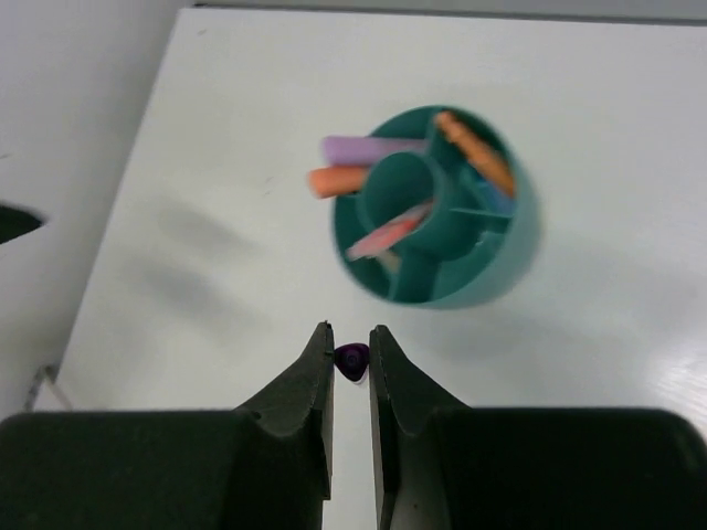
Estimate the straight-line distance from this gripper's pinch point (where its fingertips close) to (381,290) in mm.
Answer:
188

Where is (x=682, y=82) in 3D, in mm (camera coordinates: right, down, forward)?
(234, -138, 314)

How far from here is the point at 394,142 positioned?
13.39 inches

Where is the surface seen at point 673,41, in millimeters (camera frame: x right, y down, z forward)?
(233, -171, 321)

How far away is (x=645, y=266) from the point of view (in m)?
0.311

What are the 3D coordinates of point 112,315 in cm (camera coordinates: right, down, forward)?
(-40.1, 7.2, 69.4)

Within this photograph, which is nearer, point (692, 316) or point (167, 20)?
point (692, 316)

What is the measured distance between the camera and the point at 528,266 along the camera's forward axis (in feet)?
1.165

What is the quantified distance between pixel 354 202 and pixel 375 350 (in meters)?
0.257

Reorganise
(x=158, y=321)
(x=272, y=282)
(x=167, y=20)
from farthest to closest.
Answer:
(x=167, y=20) → (x=158, y=321) → (x=272, y=282)

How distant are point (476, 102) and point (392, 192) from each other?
14.9cm

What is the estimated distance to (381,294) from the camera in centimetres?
32.6

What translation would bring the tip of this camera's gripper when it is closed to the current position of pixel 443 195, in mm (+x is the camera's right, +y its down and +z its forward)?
(56, -70, 134)

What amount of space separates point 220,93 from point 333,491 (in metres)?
0.540

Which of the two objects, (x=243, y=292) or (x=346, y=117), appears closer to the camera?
(x=346, y=117)

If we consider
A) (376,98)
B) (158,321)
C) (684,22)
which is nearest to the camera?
(684,22)

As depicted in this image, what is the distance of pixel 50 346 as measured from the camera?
32.97 inches

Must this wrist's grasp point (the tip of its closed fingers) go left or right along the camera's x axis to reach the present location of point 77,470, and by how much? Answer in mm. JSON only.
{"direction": "left", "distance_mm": 18}

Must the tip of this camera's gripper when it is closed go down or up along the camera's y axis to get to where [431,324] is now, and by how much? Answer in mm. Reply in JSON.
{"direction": "down", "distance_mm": 27}

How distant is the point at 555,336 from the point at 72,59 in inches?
32.01

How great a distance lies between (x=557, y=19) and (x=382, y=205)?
0.244m

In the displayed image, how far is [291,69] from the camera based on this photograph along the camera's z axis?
21.52 inches

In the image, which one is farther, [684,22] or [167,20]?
[167,20]

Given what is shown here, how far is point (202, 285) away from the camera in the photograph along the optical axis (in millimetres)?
579

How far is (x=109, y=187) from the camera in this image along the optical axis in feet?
2.658

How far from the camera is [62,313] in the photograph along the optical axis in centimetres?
83.2

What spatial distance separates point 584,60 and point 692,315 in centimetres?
21.6
